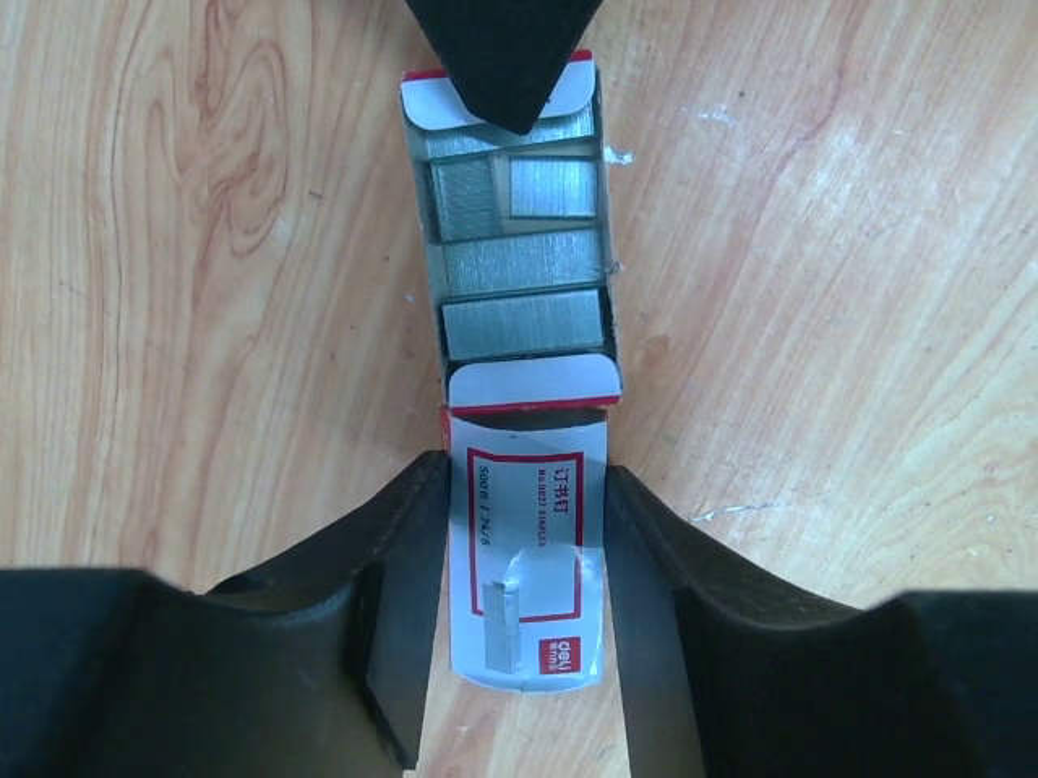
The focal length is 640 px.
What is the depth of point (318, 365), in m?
0.152
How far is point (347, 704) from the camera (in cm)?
7.0
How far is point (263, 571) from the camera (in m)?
0.081
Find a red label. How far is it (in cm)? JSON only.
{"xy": [560, 652], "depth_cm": 15.0}
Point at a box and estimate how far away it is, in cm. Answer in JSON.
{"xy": [513, 206], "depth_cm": 12.8}
